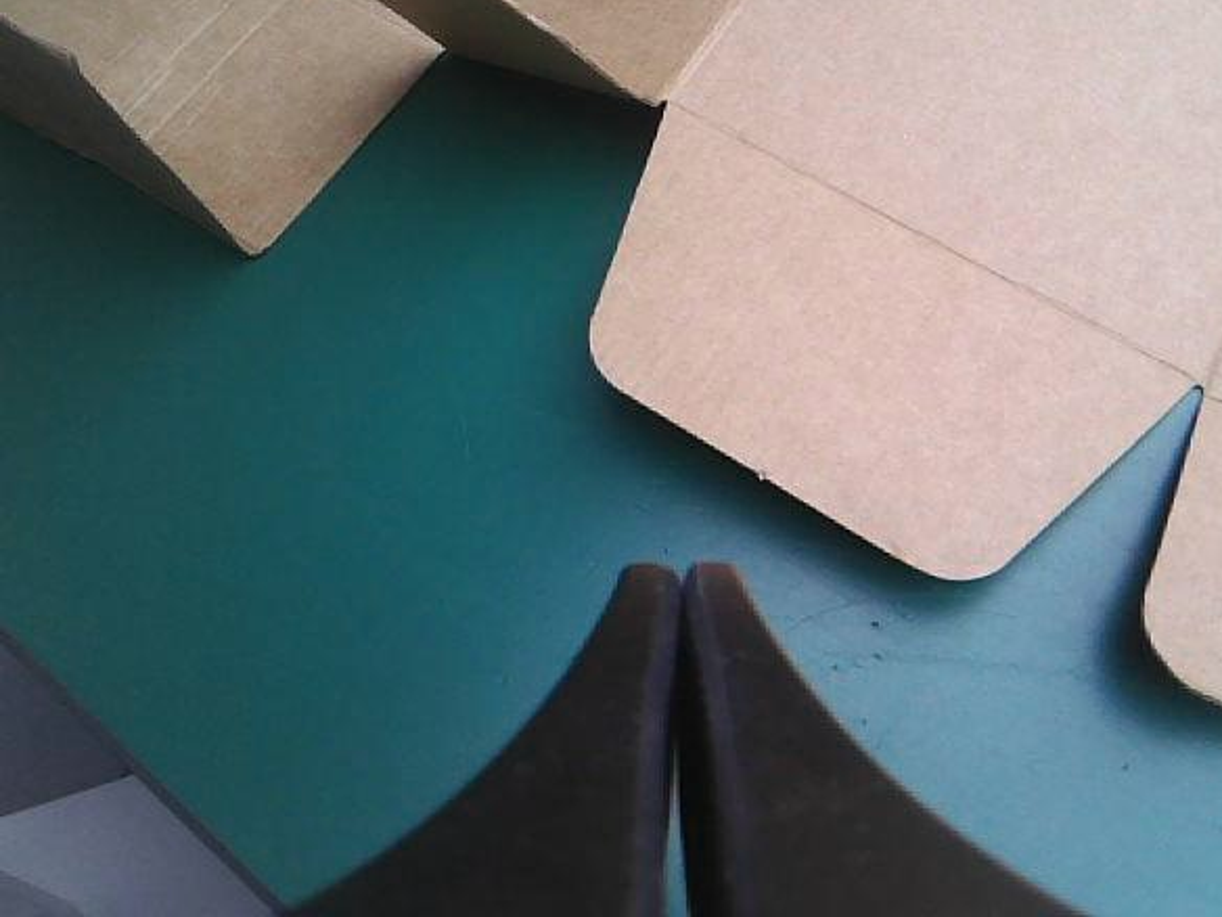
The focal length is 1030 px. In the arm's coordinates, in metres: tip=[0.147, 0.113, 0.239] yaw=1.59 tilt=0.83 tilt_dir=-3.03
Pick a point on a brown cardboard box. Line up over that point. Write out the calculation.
Brown cardboard box: pixel (183, 47)
Where the gripper would land: (722, 774)
Gap right in the image ≈ -0.195 m
Gap up in the image ≈ 0.246 m
Image right, in the arm's axes = (cos(yaw), sin(yaw)) = (cos(1.59), sin(1.59)) = (-0.019, 1.000)
Image up, in the arm's axes = (-sin(yaw), cos(yaw)) = (-1.000, -0.019)
Move = gap right * image right + gap up * image up = -0.195 * (-0.019, 1.000) + 0.246 * (-1.000, -0.019) = (-0.242, -0.200) m
New position = tip + move = (0.147, 0.113) + (-0.242, -0.200) = (-0.095, -0.087) m
Length of the move = sqrt((-0.242)^2 + (-0.200)^2) = 0.314 m
Lined up already (within 0.02 m)? 0.314 >= 0.02, so no
